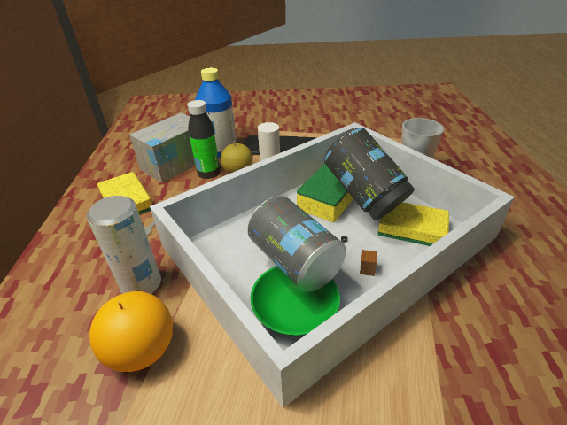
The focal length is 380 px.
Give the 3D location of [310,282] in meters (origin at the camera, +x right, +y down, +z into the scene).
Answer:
(0.031, 0.079, 0.429)

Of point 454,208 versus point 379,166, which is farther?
point 454,208

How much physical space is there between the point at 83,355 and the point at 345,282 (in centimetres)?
32.6

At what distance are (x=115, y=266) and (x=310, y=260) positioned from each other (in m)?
0.23

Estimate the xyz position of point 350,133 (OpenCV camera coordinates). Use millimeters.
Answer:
(93, -111, 524)

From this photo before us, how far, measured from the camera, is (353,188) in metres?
0.53

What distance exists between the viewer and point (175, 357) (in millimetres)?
423

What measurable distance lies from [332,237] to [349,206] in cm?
20.5

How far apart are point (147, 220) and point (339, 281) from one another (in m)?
0.33

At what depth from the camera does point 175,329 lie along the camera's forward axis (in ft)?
1.48

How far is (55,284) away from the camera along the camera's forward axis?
1.677 ft

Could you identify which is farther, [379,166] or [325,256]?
[379,166]

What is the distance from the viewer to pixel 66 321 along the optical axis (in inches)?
18.27

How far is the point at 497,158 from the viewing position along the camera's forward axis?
731 mm

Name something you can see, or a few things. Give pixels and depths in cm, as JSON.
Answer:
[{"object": "bottle", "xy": [218, 108], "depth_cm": 69.4}, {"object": "sponge", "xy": [323, 196], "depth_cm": 58.1}, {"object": "can", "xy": [124, 243], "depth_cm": 42.6}]

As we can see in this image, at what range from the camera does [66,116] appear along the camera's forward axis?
92.9 cm

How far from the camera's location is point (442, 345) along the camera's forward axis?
0.43 m

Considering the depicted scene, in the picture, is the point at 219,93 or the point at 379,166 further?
the point at 219,93
